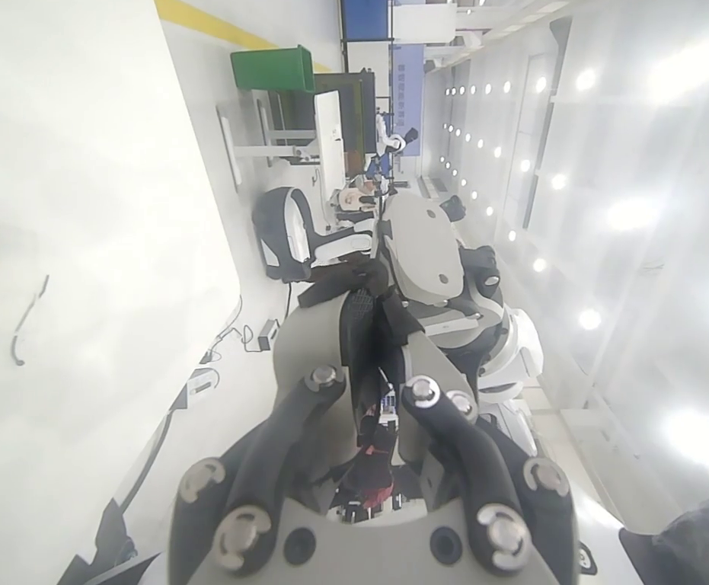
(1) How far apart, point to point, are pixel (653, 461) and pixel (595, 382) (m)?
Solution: 1.14
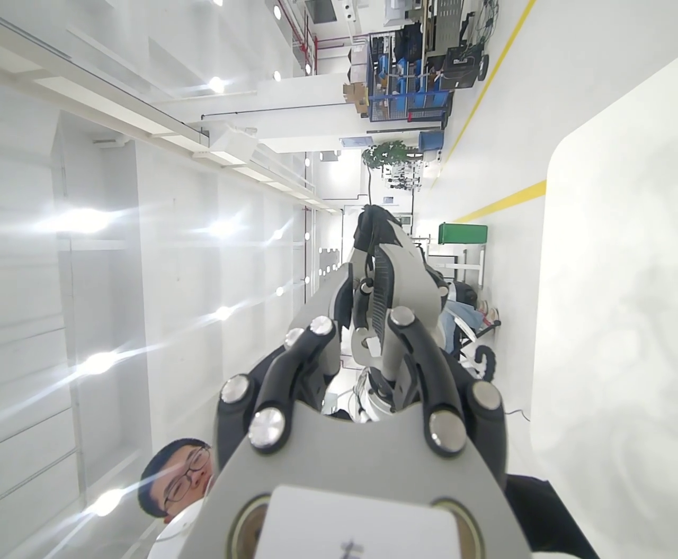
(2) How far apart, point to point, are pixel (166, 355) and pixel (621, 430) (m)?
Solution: 5.56
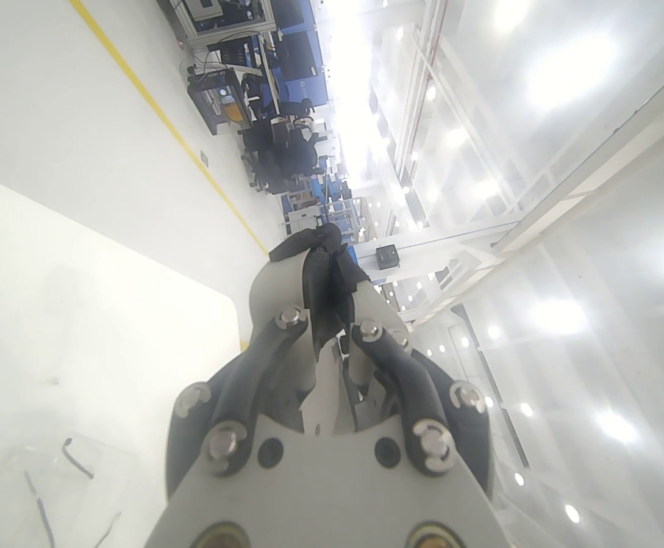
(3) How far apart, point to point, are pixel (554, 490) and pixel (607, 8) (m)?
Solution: 6.96
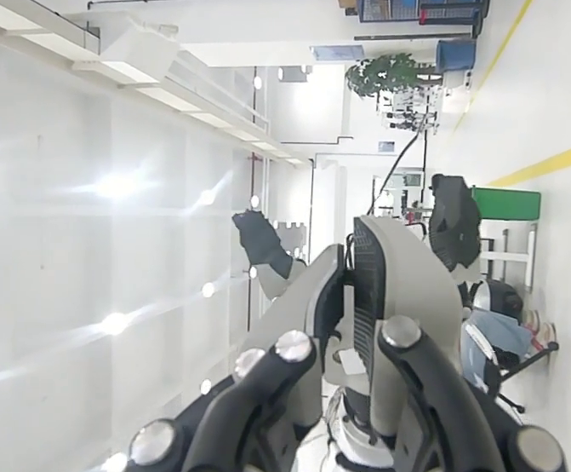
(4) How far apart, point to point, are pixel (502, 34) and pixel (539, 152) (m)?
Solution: 1.90
